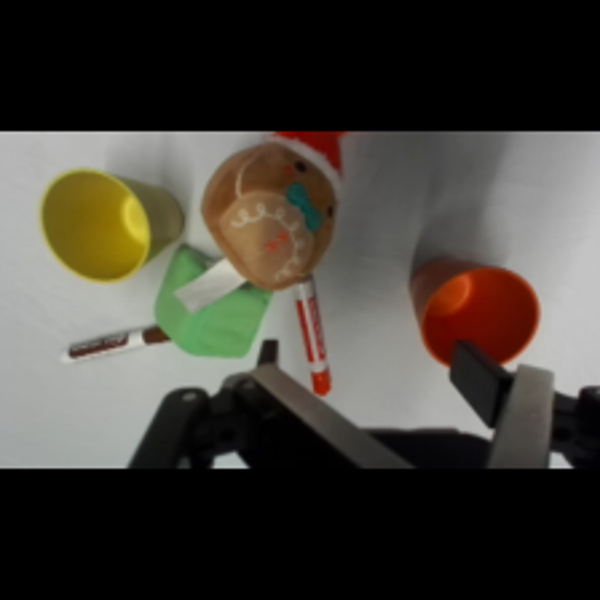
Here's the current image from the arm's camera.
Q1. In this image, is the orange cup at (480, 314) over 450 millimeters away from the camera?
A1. No.

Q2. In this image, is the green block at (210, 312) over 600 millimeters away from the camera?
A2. No.

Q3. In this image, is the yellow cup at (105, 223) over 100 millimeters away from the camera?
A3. Yes.

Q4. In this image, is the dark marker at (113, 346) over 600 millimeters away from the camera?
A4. No.

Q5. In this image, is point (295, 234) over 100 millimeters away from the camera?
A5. Yes.

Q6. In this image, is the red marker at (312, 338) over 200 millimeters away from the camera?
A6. Yes.

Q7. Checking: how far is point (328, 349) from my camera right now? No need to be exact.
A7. Roughly 321 millimeters.

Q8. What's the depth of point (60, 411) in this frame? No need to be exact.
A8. Roughly 372 millimeters.

